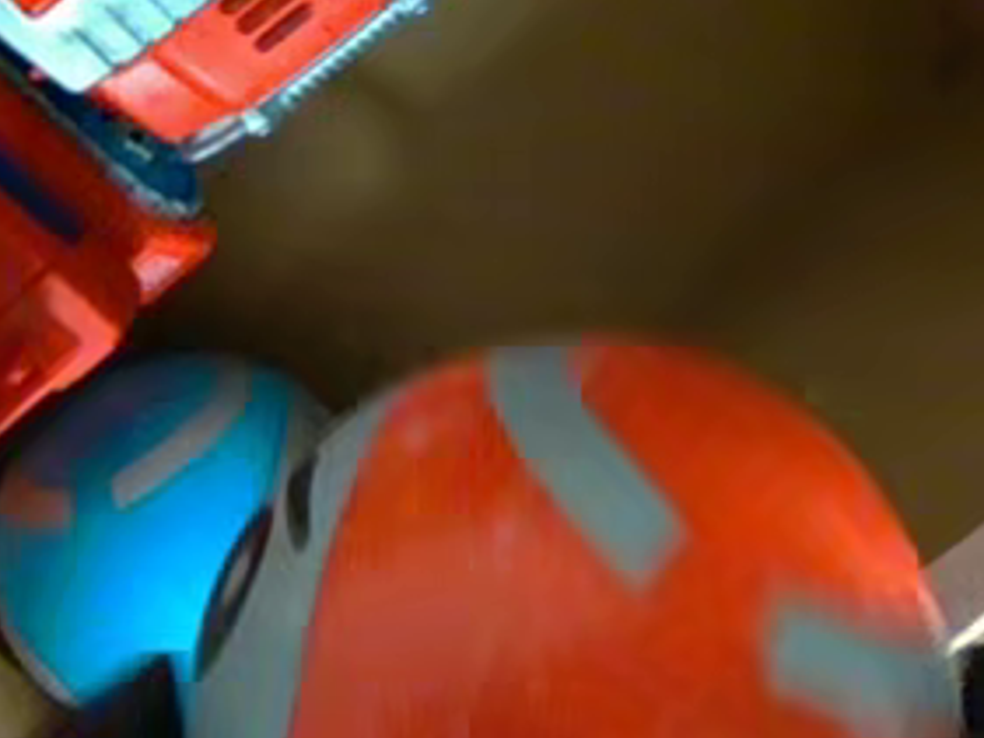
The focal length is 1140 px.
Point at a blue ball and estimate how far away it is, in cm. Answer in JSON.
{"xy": [166, 449], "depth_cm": 16.3}
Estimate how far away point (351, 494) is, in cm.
8.4
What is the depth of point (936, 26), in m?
0.193
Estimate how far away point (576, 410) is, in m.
0.085
